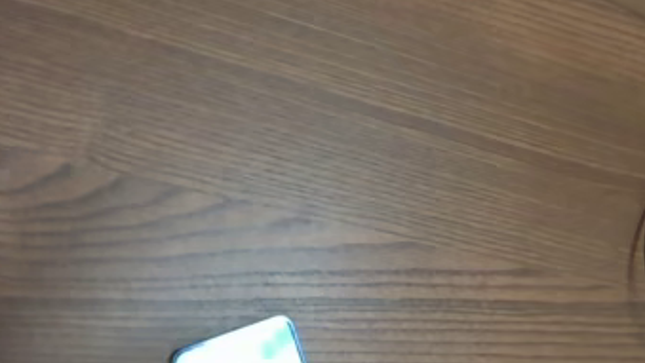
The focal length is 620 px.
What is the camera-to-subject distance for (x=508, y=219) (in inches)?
18.26

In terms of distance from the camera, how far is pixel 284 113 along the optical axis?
0.43m

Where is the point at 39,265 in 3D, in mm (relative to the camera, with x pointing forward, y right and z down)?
(358, -158, 48)

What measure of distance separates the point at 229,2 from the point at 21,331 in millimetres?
242

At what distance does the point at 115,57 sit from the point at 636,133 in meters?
0.42

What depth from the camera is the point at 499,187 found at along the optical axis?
46.8cm

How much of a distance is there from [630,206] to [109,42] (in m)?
0.42

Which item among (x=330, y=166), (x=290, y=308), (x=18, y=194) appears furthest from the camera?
(x=330, y=166)

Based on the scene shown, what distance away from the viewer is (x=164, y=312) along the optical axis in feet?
1.22

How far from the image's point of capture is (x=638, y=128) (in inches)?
20.79

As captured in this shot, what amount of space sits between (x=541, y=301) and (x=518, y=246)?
1.82 inches

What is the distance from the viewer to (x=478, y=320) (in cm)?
43.5

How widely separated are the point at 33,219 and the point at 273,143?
0.15 meters

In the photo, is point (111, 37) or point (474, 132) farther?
point (474, 132)

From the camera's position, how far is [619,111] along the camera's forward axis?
52.6 centimetres

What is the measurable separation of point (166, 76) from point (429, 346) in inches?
9.79

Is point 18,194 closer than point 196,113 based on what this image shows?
Yes

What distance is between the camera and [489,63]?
0.49 m

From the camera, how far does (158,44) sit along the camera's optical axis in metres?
0.41

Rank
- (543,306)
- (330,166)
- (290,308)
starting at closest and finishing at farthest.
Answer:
(290,308)
(330,166)
(543,306)

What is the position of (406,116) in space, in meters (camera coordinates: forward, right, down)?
(0.456, 0.062, -0.046)

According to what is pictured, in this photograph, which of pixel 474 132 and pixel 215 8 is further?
pixel 474 132

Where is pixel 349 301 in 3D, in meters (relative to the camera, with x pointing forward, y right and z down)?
(0.409, 0.018, 0.081)
